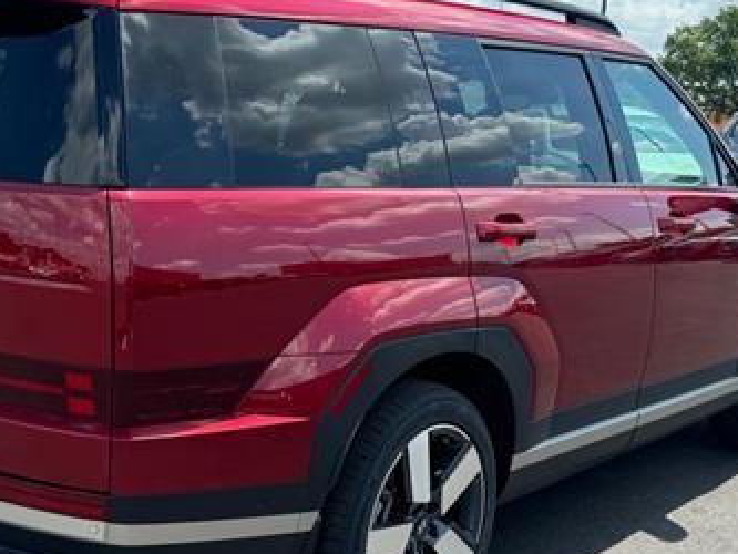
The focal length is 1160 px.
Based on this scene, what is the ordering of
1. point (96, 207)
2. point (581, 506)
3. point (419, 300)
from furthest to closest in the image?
point (581, 506), point (419, 300), point (96, 207)

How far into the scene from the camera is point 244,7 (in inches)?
114

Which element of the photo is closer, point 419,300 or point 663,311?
point 419,300

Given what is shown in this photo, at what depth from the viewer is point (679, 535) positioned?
4.50 meters

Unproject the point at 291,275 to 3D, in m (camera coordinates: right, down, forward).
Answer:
(-0.18, 0.00, 2.74)

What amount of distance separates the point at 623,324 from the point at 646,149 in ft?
2.46

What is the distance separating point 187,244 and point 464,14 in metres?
1.53

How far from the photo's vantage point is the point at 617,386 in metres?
4.12

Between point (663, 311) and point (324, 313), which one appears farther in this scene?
point (663, 311)

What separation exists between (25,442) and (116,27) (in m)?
0.96

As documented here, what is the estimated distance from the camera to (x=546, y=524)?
180 inches

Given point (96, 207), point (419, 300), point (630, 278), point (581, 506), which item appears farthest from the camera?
point (581, 506)

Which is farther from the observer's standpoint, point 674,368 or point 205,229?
point 674,368

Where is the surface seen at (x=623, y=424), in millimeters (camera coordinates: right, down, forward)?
(907, 529, 4211)

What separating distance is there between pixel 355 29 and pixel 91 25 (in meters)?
0.84

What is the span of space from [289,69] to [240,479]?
103 cm

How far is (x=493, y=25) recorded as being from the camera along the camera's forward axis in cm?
381

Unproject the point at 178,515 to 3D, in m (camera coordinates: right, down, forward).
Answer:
(-0.44, 0.55, 2.62)

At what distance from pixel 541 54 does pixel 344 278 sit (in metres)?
1.50

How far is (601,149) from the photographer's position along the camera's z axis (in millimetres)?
4149

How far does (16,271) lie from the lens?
2.51 meters

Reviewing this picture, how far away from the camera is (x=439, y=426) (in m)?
3.25

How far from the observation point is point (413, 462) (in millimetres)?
3169
